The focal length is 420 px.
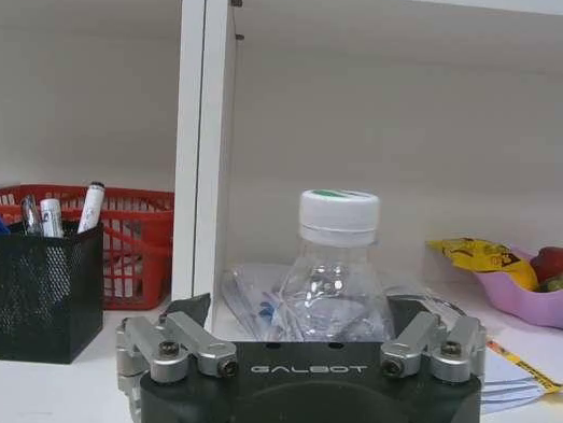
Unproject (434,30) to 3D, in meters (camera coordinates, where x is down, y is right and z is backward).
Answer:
(-0.193, 0.163, -0.449)

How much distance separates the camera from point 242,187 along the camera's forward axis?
2.019 ft

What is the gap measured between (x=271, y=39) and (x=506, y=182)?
41.4cm

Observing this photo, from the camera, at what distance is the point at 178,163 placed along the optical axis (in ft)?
1.21

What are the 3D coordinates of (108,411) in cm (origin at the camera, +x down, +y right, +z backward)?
(14.3, -12.3, -29.6)

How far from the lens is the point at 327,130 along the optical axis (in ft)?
2.02

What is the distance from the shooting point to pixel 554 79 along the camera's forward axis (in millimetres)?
628

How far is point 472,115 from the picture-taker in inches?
24.72

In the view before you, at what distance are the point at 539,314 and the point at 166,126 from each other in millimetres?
539

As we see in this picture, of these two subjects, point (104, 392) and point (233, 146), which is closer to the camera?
point (104, 392)

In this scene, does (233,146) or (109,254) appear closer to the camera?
(109,254)

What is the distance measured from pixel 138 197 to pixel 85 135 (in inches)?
4.58

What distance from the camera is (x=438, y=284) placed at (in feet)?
2.13

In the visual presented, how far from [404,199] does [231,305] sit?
1.037 ft

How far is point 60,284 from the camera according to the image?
0.34 metres

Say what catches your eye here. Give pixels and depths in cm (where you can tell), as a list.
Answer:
- clear white-capped bottle (336, 271)
- pink bowl (548, 304): 48.5 cm

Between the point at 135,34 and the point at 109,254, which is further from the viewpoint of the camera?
the point at 135,34

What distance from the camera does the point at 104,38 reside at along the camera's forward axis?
571 millimetres
